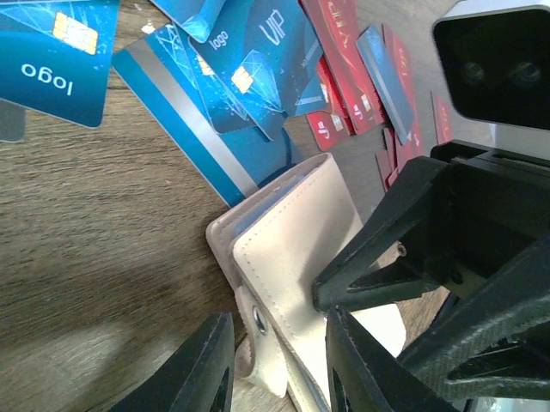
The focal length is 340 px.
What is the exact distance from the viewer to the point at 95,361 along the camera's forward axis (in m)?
0.088

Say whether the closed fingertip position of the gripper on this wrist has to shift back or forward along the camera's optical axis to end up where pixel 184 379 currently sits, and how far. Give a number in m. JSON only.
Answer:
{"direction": "back", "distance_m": 0.038}

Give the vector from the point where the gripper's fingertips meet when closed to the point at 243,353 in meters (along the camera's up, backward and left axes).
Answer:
(-0.018, -0.028, 0.013)

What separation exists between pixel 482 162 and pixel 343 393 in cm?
10.9

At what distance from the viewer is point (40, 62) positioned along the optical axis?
8.8 cm

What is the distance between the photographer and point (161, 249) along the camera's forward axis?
107mm

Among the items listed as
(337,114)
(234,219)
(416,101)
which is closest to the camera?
(234,219)

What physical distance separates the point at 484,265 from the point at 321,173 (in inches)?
3.32

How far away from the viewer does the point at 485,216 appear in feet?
0.450

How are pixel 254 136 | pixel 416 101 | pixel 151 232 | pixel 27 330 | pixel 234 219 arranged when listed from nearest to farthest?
pixel 27 330, pixel 151 232, pixel 234 219, pixel 254 136, pixel 416 101

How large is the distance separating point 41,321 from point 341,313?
74mm

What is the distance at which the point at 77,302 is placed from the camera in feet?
0.286

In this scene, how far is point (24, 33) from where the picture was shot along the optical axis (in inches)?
3.40

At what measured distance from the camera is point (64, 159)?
90mm

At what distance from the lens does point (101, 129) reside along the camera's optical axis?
0.099 meters

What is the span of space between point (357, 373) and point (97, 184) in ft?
0.273

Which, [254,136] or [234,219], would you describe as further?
[254,136]

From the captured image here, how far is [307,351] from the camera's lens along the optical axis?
126 millimetres

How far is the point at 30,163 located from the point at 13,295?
3.3 cm

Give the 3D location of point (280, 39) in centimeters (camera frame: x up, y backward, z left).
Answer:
(8.5, -16.7, -0.1)

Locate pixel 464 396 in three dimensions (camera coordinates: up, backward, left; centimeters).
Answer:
(-5.8, -10.3, -5.8)

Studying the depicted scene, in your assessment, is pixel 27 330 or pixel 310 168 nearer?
pixel 27 330

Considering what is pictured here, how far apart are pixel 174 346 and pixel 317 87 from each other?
0.483 feet

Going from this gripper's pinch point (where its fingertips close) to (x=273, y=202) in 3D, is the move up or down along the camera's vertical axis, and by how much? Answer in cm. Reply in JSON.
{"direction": "up", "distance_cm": 3.7}

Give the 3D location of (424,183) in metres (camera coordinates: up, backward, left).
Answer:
(0.011, -0.137, -0.060)

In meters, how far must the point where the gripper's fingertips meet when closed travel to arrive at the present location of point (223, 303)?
0.033

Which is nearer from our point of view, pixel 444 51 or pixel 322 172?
pixel 444 51
